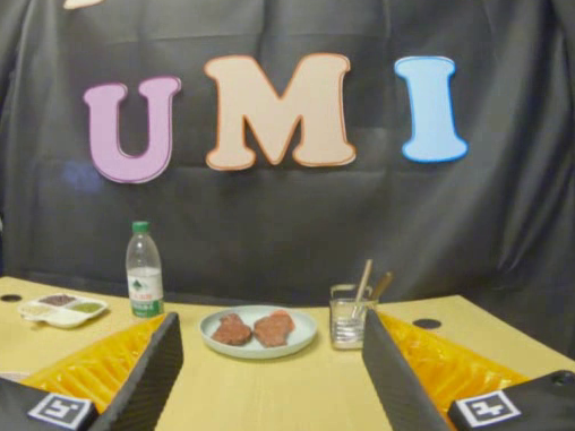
<question>Estimate the distance that separates the wooden table near (251, 408) and the point at (52, 48).</question>
<answer>1349 millimetres</answer>
<question>How much distance separates the camera from the point at (568, 328)?</question>
<answer>About 822 millimetres.</answer>
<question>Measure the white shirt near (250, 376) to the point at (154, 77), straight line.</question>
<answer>I can't see the white shirt here.</answer>
<question>I need to know which is nearer the camera, the point at (323, 32) or the point at (226, 398).</question>
<answer>Pretty sure it's the point at (226, 398).</answer>
